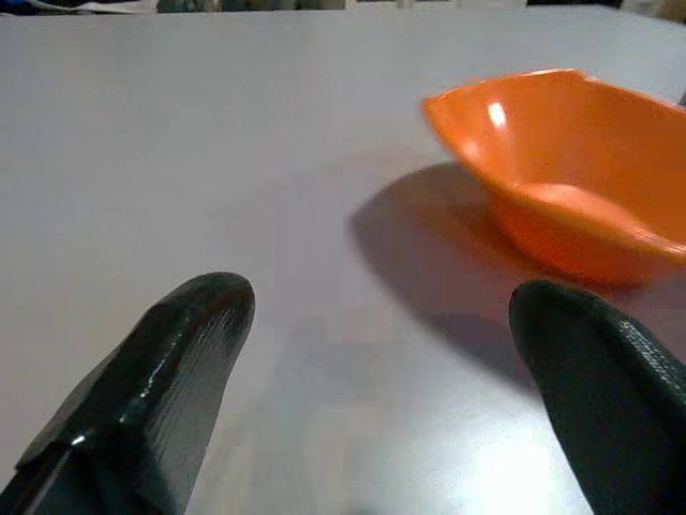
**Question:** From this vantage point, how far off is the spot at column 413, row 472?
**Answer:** 13.4cm

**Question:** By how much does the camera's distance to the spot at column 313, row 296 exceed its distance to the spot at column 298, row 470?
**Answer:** 5.7cm

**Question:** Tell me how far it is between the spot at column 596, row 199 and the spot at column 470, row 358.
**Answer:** 15.6cm

